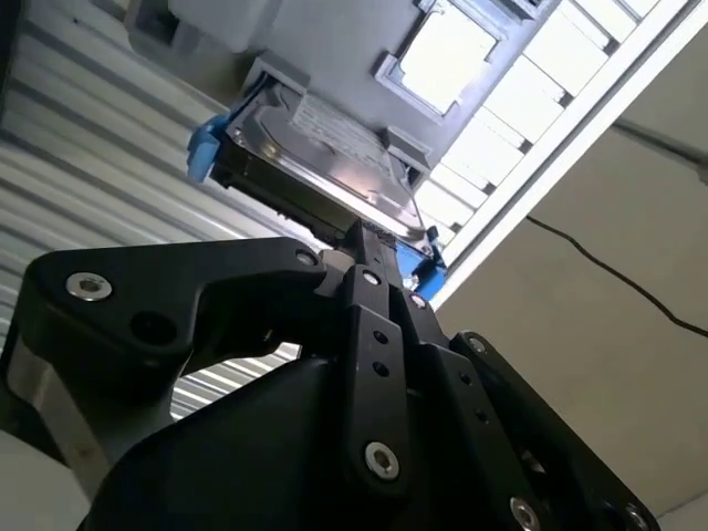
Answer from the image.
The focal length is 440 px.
- Compare the depth of the point at (x=542, y=308) and the point at (x=686, y=505). Which is farther? Answer in a sentence.
- Between the point at (x=542, y=308) and the point at (x=686, y=505), the one lying at greater depth is the point at (x=686, y=505).
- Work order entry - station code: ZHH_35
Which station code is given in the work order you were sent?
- ZHH_35
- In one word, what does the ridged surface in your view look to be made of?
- Metal
- Please determine whether the point at (x=545, y=424) is closer to the camera than the point at (x=518, y=284). True or false?
- true
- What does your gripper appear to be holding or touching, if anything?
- The edge of a hard drive
- depth of the disk at (x=322, y=156)
Use millimeters. Answer in a sentence.
- The disk at (x=322, y=156) has a depth from the camera of 195 mm.
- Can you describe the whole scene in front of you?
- My black jointed gripper reaches towards a hard drive with blue pieces at its ends, set against a grey panel with cutouts. Ridged metal-looking material lies on one side, and a white slatted frame on the other. Beyond the frame is a plain beige area with a dark cable.
- How far from the disk at (x=322, y=156) is the point at (x=518, y=284), in millimeters? Answer in a sentence.
- The distance from the point at (x=518, y=284) to the disk at (x=322, y=156) is 1241 mm.
